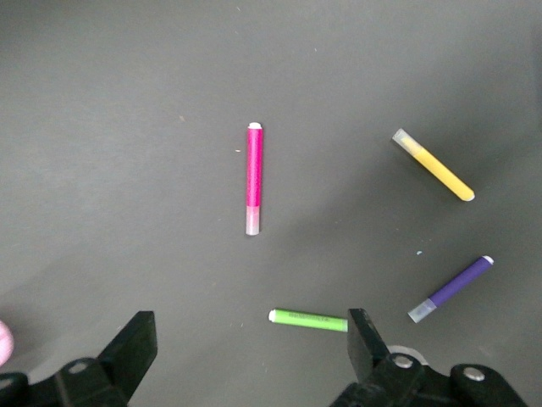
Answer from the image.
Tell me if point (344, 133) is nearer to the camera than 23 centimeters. No
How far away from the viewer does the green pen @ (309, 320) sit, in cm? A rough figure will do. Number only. 43
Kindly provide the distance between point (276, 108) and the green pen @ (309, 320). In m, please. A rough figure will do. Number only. 0.27
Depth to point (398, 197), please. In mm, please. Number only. 420
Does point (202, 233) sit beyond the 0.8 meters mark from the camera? No
